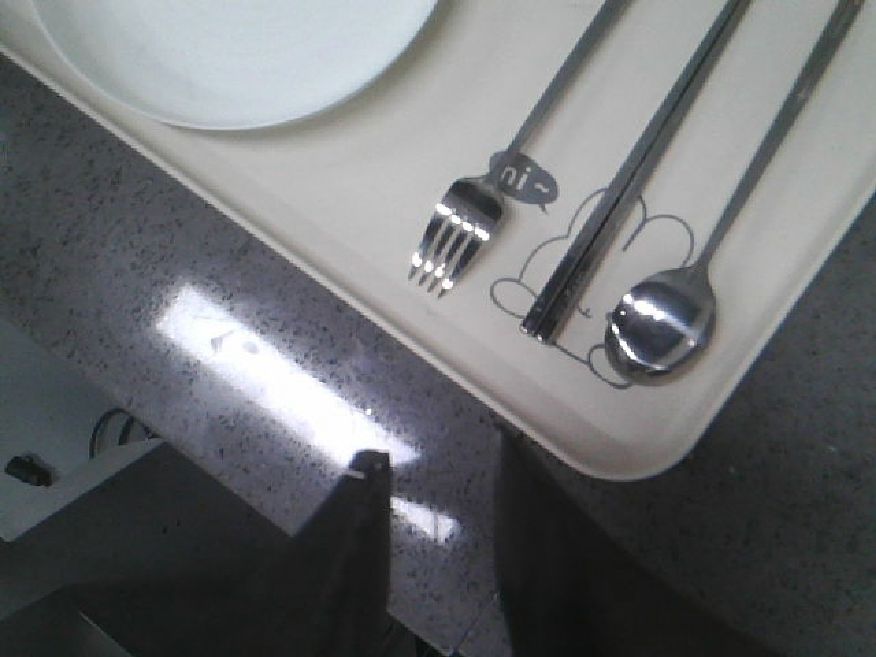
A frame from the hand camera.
Seen from the wrist camera, the shallow round white plate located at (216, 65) sits off the gripper axis vertically, at 6.8 cm up.
Measured along the approach axis, the fingertips are short of the shallow round white plate by 21.3 cm.
The Euclidean distance from the gripper fingertips to the spoon is 17.3 cm.
The side of the gripper that the shallow round white plate is on is the left.
